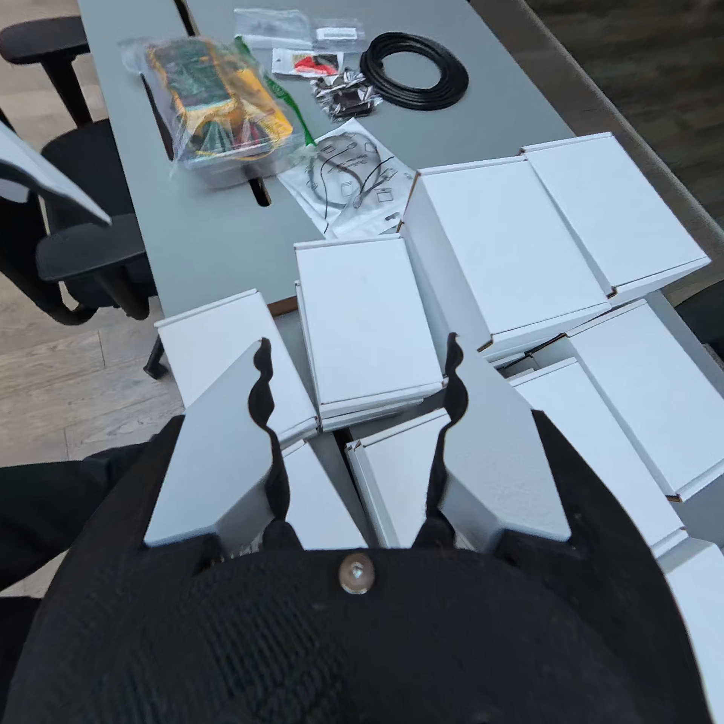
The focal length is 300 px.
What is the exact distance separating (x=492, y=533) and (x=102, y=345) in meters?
1.431

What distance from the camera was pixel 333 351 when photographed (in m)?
0.255

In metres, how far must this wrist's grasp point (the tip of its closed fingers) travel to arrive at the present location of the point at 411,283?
0.150

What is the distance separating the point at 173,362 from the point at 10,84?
7.597 ft

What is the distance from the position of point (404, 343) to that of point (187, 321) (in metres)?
0.216

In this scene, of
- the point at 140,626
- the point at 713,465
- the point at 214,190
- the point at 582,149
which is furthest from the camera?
the point at 214,190

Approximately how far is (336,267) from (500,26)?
2.985 m

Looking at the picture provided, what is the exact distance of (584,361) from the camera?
0.276m

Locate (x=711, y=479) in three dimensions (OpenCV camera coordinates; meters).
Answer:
(0.287, 0.096, 0.249)

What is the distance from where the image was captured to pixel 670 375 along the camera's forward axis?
0.919 feet

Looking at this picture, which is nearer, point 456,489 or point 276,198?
point 456,489

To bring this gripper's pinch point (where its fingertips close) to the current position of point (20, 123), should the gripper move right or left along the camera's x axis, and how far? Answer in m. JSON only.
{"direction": "left", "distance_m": 1.554}

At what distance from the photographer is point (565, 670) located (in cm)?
4.1

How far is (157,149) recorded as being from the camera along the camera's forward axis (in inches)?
17.81

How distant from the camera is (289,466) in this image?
0.273m

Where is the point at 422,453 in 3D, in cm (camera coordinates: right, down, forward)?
(4.7, 7.1, 23.6)

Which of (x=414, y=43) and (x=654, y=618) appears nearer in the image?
(x=654, y=618)

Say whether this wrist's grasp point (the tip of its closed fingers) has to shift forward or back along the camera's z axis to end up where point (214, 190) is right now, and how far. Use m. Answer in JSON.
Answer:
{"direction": "forward", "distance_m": 0.287}

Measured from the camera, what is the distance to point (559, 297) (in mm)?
229

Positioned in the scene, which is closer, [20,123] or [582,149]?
[582,149]

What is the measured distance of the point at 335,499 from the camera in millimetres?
268

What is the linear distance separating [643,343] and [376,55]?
2.149ft

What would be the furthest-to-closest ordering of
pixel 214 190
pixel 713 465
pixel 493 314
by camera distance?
pixel 214 190 → pixel 713 465 → pixel 493 314

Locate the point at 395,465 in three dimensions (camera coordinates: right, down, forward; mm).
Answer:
(25, 79, 231)

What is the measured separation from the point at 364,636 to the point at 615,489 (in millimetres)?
289

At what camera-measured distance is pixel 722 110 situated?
2.066 m

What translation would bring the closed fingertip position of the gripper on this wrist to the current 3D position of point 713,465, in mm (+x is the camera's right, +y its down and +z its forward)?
(297, 100, 103)
